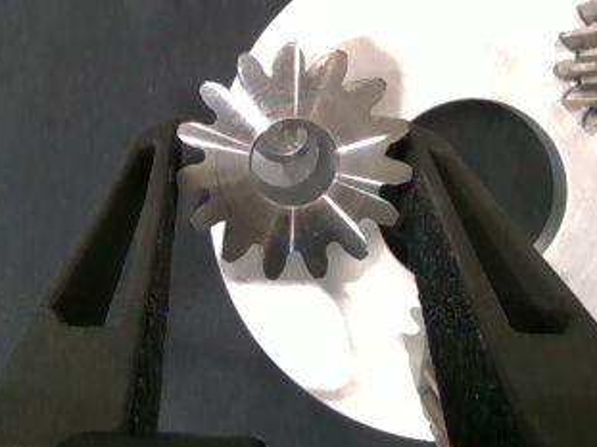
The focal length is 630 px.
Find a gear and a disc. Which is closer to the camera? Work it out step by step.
Gear: at (296, 169), depth: about 11.0 cm
Disc: at (446, 8), depth: about 15.7 cm
Depths: 11.0 < 15.7
Closer: gear
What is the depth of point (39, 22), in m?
0.167
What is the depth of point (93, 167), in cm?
17.0
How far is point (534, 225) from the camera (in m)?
0.167
